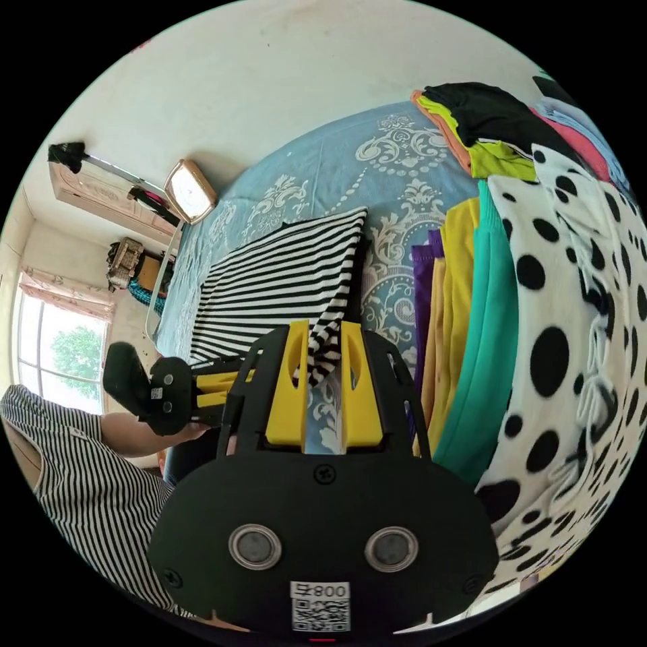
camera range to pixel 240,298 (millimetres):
434
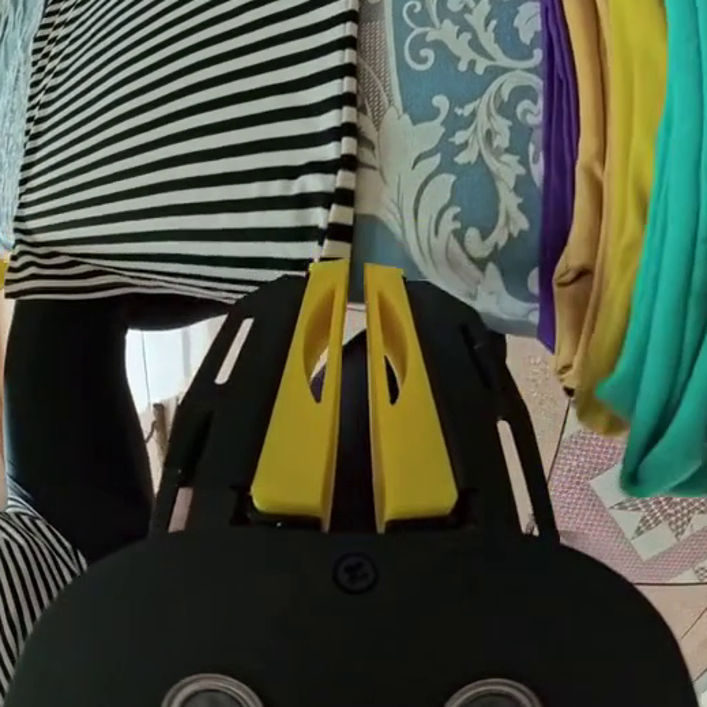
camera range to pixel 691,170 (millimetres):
62
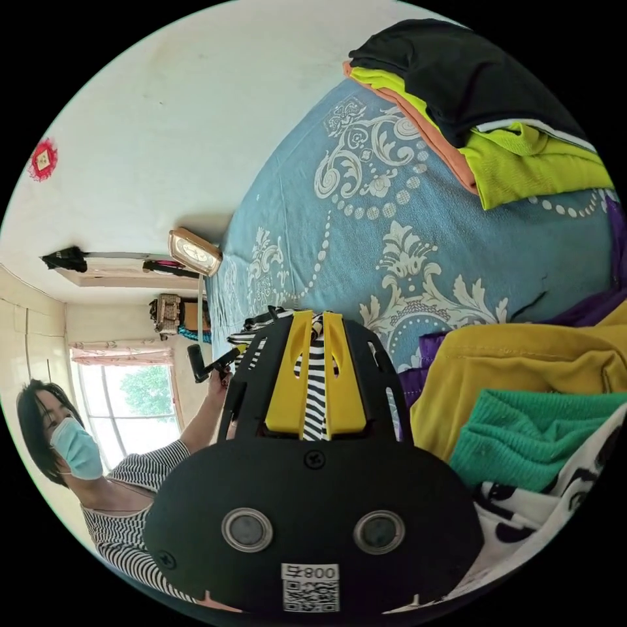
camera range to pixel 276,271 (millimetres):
429
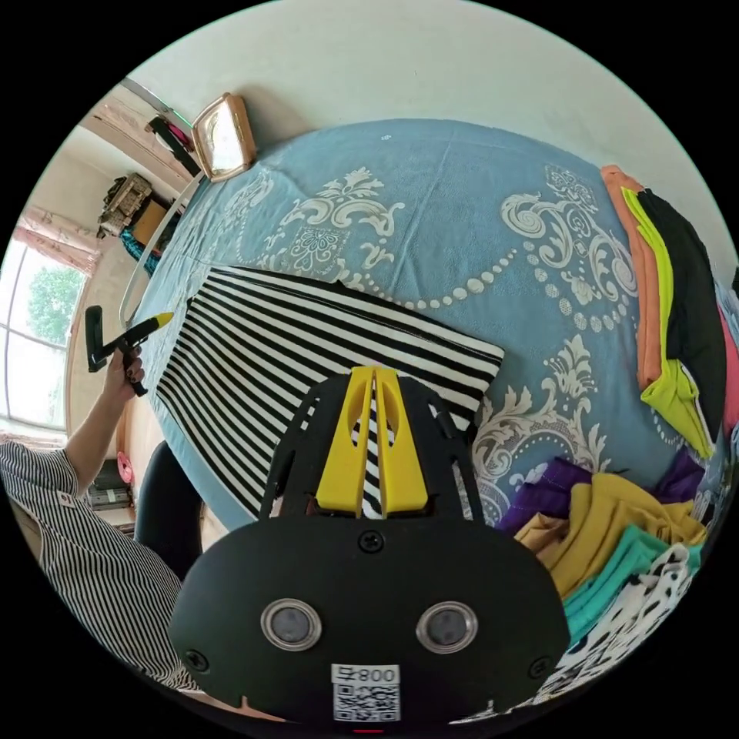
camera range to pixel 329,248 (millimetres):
294
